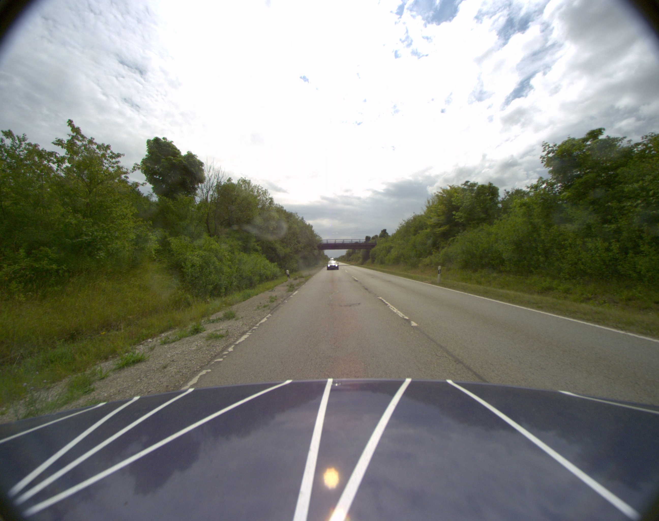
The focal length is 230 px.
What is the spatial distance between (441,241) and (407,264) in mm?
7577

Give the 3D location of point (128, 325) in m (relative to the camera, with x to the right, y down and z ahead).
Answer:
(-5.31, 1.63, 6.08)

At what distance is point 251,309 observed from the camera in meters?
8.59

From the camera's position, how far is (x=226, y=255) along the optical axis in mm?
12620

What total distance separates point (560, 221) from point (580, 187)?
1569 mm

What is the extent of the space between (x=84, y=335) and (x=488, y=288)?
15849mm

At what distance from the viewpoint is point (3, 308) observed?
485 cm

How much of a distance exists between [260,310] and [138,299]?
12.2ft

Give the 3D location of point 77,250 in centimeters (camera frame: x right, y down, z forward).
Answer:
(-711, -35, 649)

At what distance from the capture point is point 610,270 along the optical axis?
26.9 ft

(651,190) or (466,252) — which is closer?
(651,190)

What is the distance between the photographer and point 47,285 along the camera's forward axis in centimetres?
593

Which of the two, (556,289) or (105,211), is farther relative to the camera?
(556,289)

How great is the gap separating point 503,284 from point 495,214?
41.6 ft

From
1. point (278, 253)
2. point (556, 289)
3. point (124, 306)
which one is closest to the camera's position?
point (124, 306)

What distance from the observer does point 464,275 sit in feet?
53.1

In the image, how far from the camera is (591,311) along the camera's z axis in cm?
747

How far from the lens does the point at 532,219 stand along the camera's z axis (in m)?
12.3

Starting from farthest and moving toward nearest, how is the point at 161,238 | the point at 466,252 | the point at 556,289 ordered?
the point at 466,252, the point at 161,238, the point at 556,289

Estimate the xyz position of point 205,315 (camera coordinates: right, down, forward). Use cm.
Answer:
(-366, 152, 678)

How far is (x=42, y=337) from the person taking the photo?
180 inches

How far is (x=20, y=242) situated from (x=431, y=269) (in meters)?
25.0

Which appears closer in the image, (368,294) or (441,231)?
(368,294)
